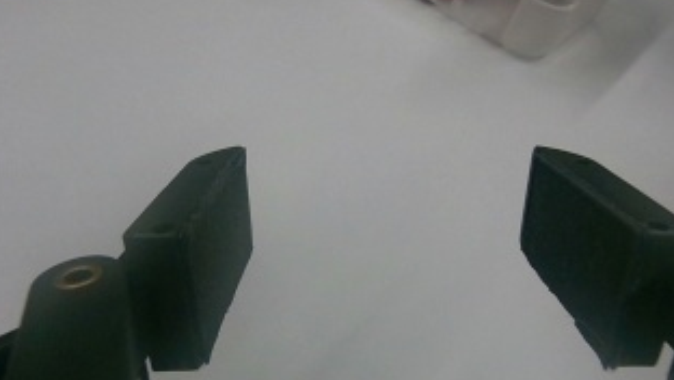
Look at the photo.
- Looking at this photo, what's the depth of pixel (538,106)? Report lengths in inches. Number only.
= 13.3
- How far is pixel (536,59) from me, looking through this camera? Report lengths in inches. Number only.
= 14.9
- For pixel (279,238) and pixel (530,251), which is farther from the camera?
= pixel (279,238)
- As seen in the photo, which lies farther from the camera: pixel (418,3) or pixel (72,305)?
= pixel (418,3)
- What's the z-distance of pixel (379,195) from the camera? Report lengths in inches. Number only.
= 10.6
